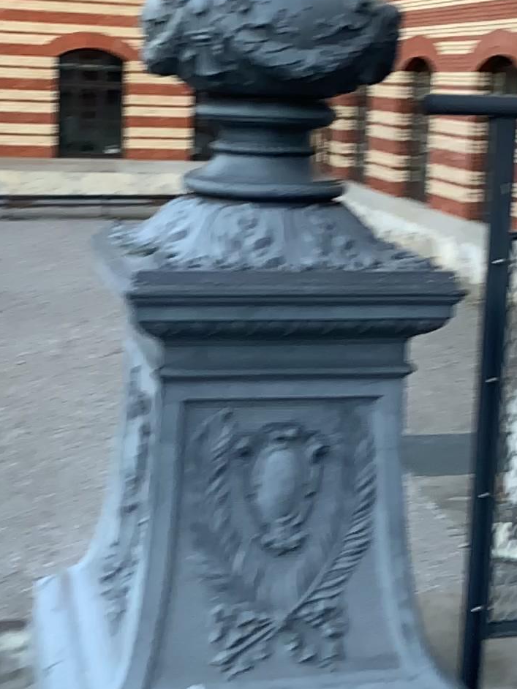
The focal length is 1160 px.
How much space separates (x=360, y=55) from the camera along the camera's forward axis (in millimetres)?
1585

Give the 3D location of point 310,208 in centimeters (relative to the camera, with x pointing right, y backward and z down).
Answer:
(8, -168, -20)

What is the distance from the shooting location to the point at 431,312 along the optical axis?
1615mm

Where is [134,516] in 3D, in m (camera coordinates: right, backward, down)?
(-0.17, -1.68, 0.24)

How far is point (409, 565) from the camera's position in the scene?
1978 mm

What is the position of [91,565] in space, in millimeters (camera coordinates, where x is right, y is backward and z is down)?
(-245, -1747, 321)

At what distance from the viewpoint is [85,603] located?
1726mm

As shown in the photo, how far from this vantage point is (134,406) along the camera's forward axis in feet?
5.50

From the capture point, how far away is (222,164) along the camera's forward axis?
1.68 metres

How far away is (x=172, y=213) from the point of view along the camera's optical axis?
163 cm

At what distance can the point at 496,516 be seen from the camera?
6.46ft

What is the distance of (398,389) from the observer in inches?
67.7
